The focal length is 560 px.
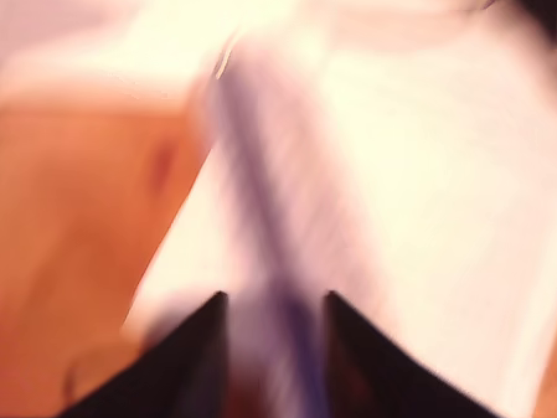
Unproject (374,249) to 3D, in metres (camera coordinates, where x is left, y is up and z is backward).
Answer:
(-0.053, -0.023, -0.311)

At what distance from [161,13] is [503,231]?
257 mm

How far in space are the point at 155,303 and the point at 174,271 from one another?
0.065 ft

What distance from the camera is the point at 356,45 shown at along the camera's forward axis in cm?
35.6

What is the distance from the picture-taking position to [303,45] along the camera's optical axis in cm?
35.9

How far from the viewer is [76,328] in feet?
1.000

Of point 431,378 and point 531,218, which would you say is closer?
point 431,378

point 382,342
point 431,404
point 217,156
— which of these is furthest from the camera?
point 217,156

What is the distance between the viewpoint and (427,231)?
0.314 m

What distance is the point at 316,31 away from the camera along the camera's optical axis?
36.2 cm

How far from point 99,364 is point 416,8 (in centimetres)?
28.8

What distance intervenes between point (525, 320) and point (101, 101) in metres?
0.277

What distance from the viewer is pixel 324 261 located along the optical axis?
12.21 inches

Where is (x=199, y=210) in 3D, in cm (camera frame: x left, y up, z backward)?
(4.6, -0.1, -32.5)

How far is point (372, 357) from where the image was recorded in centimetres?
9.8

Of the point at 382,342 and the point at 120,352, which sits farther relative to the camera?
the point at 120,352

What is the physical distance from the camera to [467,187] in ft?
1.055
